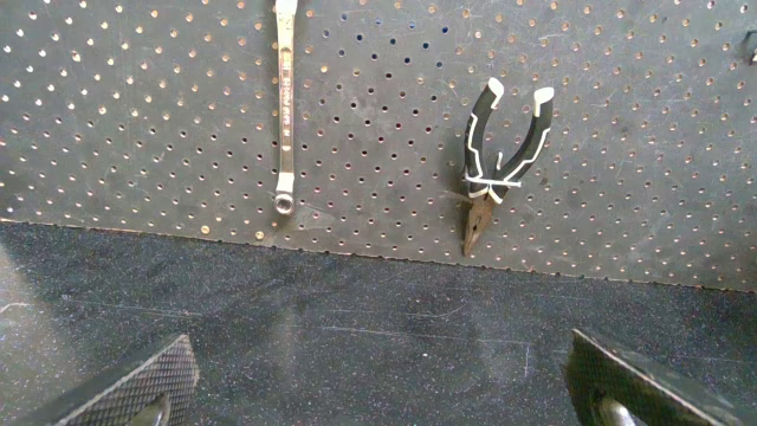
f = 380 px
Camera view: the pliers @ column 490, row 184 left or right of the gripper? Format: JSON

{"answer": "right"}

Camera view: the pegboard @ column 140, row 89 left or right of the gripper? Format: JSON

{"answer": "left"}

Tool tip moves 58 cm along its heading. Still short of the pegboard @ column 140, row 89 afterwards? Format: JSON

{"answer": false}

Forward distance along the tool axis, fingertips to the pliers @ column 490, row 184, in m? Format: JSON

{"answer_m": 0.225}

